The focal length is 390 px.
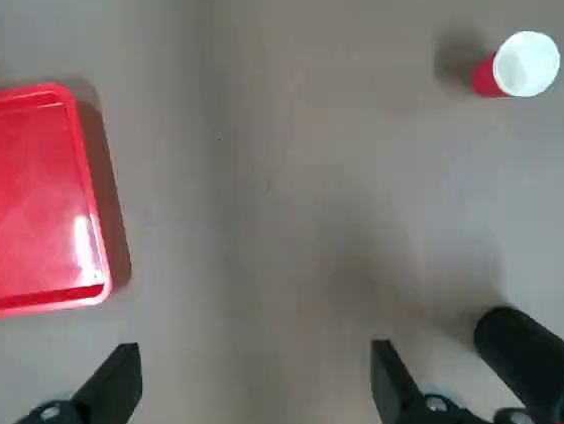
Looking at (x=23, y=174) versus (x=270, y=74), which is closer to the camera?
(x=270, y=74)

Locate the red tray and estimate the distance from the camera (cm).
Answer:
[26,199], 60.4 cm

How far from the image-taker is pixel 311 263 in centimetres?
59.9

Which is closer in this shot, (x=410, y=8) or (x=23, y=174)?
(x=410, y=8)

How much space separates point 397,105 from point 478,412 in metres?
0.496

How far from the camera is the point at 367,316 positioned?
60.6 cm

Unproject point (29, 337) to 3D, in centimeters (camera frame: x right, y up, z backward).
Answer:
(-41.6, -20.7, -64.0)

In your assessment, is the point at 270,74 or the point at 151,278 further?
the point at 151,278

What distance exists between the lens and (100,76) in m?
0.574

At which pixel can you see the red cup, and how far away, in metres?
[520,63], 0.462 metres

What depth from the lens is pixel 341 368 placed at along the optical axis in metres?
0.620

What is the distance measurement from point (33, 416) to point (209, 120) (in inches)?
20.33

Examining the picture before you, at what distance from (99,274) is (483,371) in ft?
2.040

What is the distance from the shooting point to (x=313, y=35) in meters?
0.551

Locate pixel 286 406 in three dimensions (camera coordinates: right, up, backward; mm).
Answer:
(6, -314, -634)

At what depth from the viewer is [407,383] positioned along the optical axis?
10.9 centimetres

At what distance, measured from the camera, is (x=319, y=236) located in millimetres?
592

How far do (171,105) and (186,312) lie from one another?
0.320 metres

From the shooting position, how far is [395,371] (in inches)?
4.56
